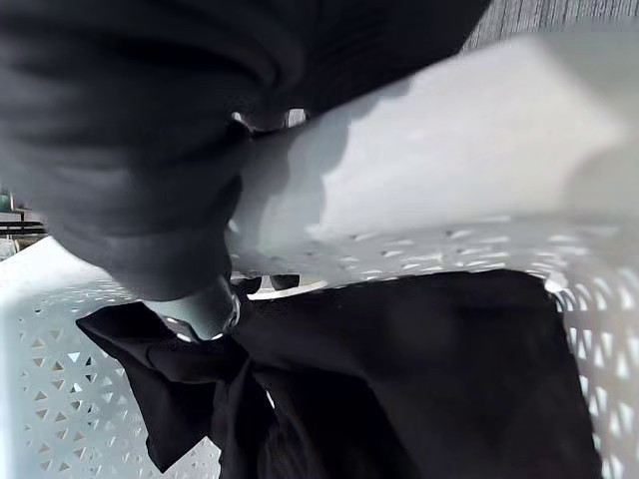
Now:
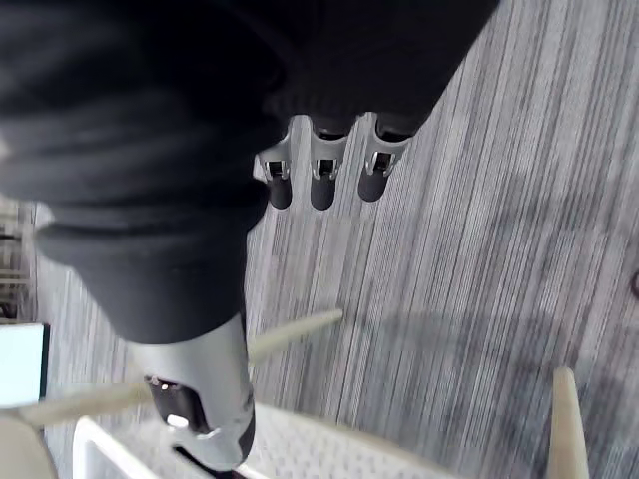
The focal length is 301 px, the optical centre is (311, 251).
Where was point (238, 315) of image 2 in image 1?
on the gripper
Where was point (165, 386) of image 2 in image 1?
on the gripper
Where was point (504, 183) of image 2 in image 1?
hidden
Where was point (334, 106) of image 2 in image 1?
on the gripper
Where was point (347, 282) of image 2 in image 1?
hidden
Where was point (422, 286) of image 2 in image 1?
hidden
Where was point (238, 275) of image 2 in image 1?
on the gripper
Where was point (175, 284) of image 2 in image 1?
on the gripper
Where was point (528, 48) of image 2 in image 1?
out of view
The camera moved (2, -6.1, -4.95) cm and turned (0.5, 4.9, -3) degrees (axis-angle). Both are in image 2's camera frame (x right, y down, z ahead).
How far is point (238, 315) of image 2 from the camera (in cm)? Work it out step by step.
Same point in image 1: it moves with the camera, so can't triangulate
Estimated depth: about 6.7 cm
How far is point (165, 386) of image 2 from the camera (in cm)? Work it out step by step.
Same point in image 1: it moves with the camera, so can't triangulate
Estimated depth: about 6.4 cm
